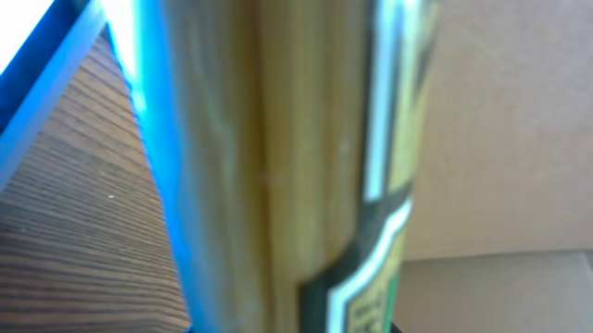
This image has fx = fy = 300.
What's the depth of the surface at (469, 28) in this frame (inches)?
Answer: 7.8 in
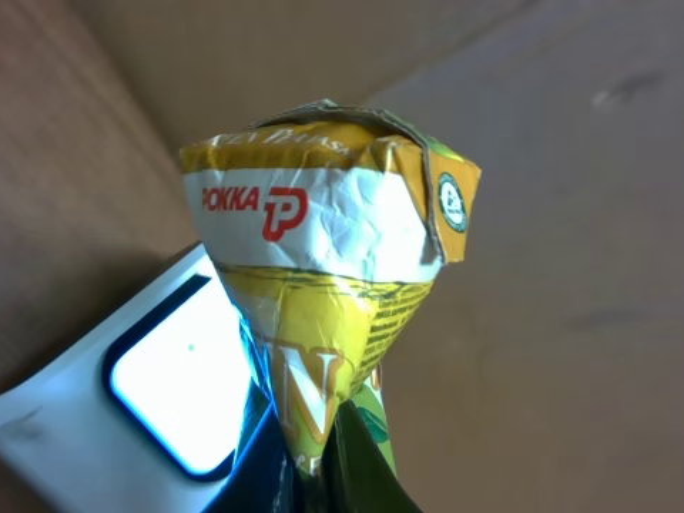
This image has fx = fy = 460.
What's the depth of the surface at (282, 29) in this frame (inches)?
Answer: 8.9 in
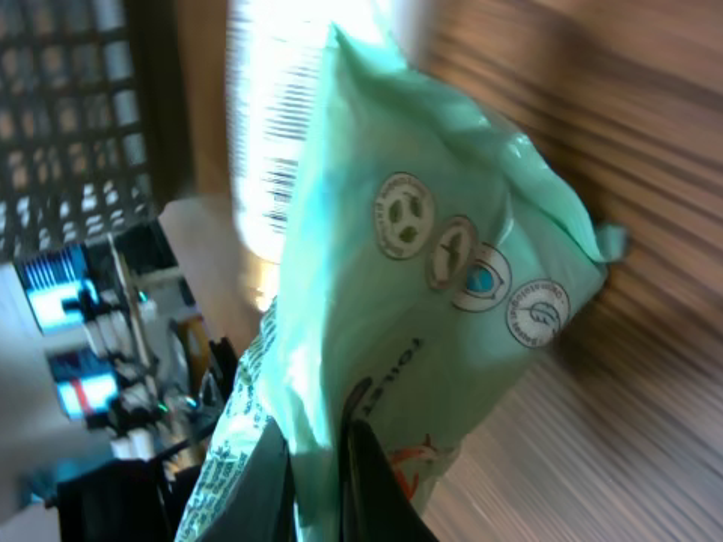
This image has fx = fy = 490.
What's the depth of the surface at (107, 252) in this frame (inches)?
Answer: 91.5 in
